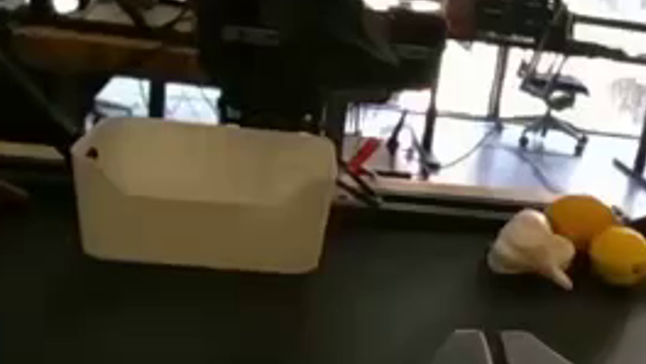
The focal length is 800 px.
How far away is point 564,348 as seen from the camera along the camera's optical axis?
537 mm

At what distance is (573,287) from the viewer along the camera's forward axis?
65.5cm

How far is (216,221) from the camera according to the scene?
60.6 centimetres

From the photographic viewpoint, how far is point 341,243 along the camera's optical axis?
0.702 meters

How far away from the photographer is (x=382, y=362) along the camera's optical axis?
0.495 metres

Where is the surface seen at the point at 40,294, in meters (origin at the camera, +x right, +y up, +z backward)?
(-0.181, -0.075, -0.545)

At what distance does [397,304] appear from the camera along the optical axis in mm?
587

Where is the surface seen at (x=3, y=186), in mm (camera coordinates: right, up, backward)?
(-262, -6, -708)

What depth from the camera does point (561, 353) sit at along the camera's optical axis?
532mm

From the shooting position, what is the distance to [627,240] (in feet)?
2.158

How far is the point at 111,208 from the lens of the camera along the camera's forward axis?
0.608m

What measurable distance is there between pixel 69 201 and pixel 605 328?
0.469m

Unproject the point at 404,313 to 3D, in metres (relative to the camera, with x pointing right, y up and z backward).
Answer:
(0.060, -0.095, -0.569)

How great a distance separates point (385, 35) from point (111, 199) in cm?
23.0

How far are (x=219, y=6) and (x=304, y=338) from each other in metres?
0.222

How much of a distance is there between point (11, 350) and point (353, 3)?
30.8cm

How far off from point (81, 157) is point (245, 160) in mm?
115
